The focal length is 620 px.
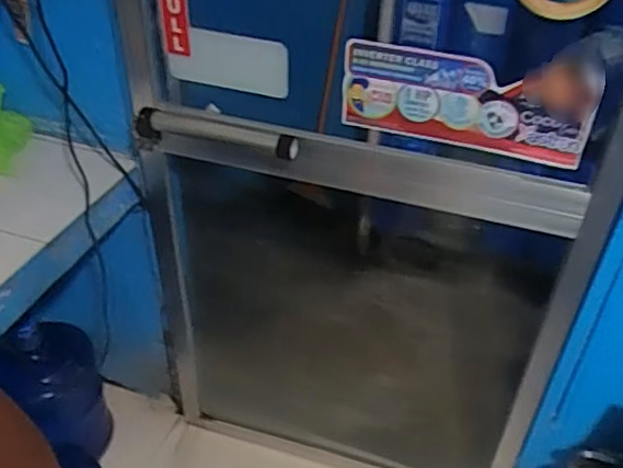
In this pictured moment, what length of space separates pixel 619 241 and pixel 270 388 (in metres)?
1.270

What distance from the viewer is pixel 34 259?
43.61 inches

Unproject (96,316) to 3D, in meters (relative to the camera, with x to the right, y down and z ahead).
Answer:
(-0.566, 0.217, 1.674)

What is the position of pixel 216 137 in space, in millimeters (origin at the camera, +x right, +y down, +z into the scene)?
(-170, -173, 1123)

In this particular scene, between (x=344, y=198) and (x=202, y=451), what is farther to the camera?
(x=344, y=198)

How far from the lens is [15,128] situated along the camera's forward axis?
4.377 ft

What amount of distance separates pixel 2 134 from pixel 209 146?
49.1cm

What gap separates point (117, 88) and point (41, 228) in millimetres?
312

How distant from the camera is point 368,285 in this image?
2.222 meters

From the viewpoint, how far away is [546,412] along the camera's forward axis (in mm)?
1371

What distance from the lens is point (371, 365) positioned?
2.070 m

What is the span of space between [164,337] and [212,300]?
1.427ft

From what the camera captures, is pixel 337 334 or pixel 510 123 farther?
pixel 337 334

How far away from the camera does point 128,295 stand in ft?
5.427

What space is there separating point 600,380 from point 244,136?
34.43 inches

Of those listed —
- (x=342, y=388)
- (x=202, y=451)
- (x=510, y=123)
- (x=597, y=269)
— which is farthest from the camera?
(x=342, y=388)

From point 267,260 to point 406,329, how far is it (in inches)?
22.30

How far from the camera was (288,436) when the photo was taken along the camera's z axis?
5.659ft

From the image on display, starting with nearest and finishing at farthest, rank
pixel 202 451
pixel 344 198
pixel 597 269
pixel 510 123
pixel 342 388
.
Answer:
1. pixel 510 123
2. pixel 597 269
3. pixel 202 451
4. pixel 342 388
5. pixel 344 198

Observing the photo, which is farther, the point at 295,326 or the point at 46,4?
the point at 295,326

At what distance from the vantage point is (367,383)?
2.018 meters

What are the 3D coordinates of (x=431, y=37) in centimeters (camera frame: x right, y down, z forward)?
(37.3, -60.5, 188.4)

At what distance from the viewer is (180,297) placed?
1.652m
